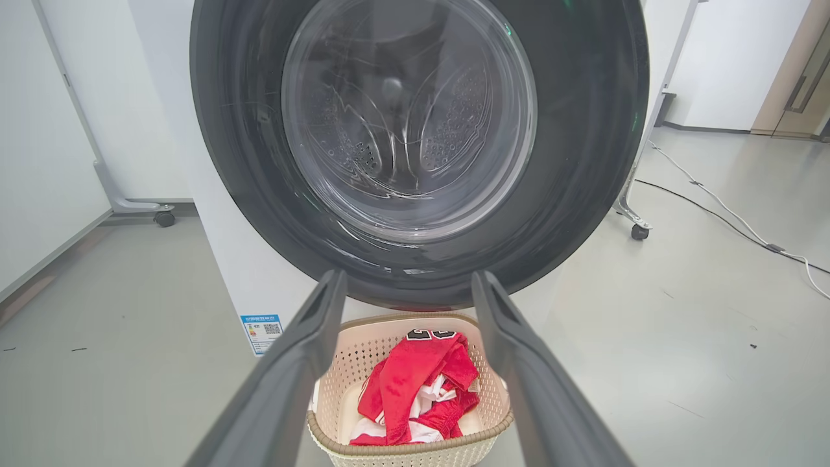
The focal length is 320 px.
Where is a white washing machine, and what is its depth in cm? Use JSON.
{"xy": [407, 131], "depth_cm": 45.0}
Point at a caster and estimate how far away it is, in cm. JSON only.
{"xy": [163, 218], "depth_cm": 105.0}
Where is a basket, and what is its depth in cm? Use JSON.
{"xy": [370, 336], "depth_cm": 54.7}
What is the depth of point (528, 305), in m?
0.592
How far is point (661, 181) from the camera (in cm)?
160.9
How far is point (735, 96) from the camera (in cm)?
262.0
